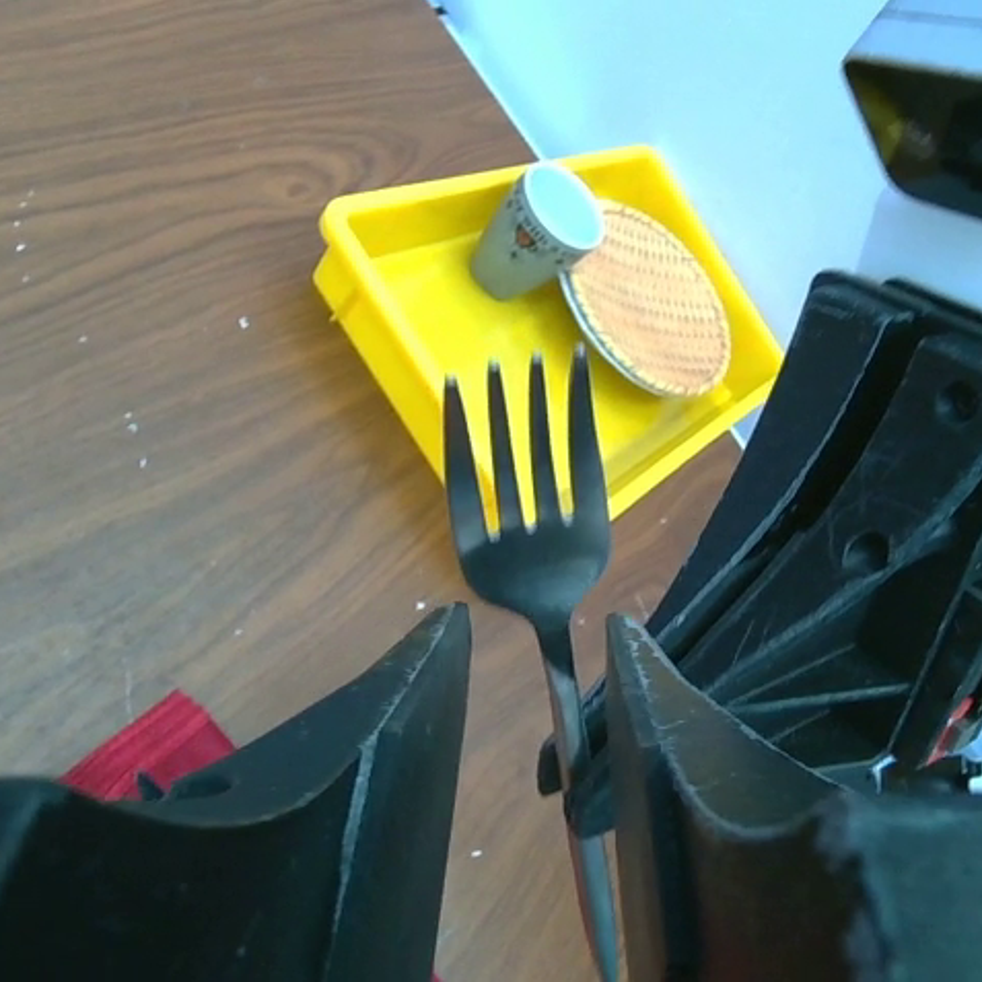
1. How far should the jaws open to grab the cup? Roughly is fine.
0.06 m
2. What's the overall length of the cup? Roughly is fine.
0.10 m
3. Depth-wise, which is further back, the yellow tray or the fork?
the yellow tray
